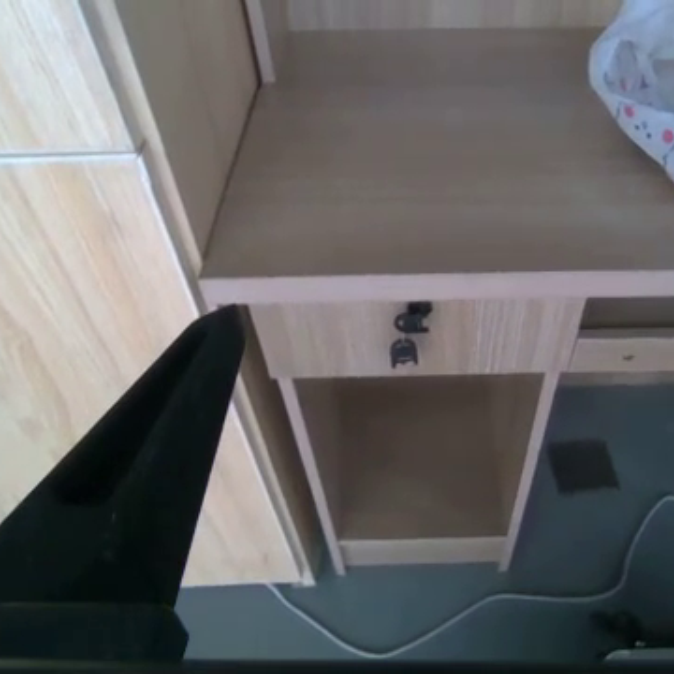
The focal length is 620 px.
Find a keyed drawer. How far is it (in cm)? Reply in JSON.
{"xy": [489, 336], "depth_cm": 56.8}
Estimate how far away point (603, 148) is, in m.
0.607
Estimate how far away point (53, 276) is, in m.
0.488
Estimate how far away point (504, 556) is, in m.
1.012
